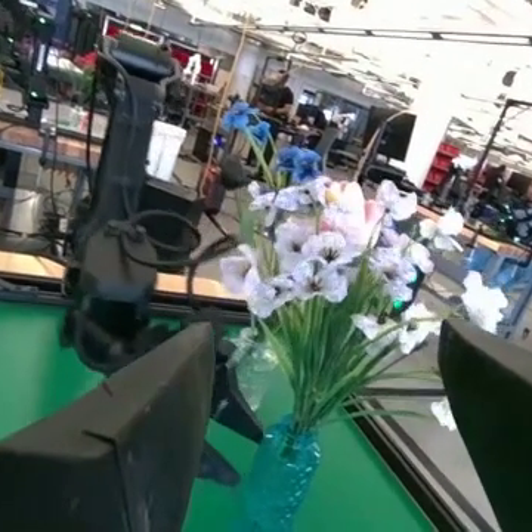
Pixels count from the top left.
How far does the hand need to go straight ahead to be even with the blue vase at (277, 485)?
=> 229 mm in the pointing direction.
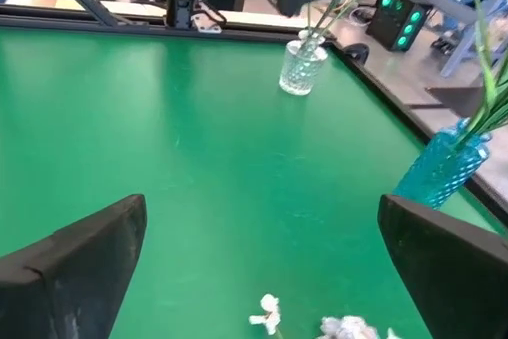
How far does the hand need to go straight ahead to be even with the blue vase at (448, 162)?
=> 234 mm in the pointing direction.
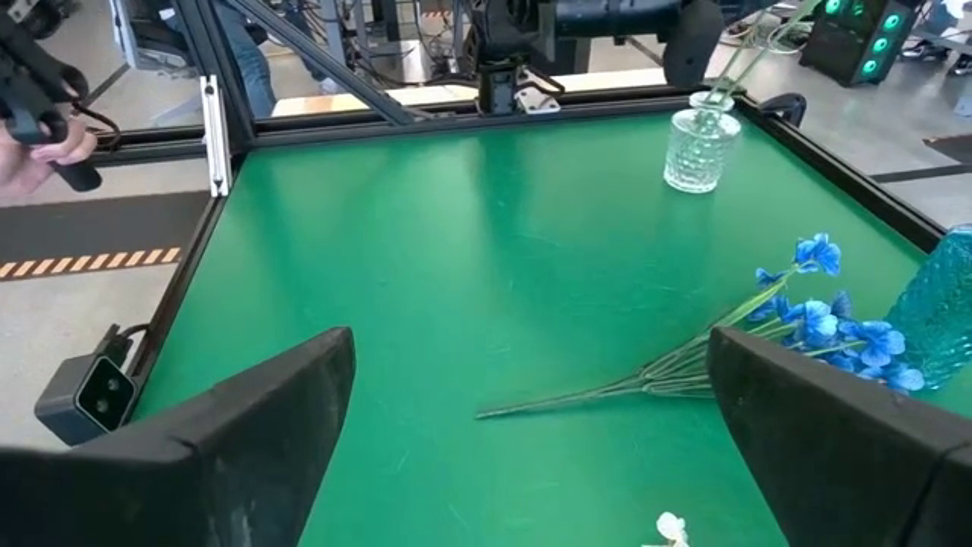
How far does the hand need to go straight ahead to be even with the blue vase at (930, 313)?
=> 211 mm in the pointing direction.
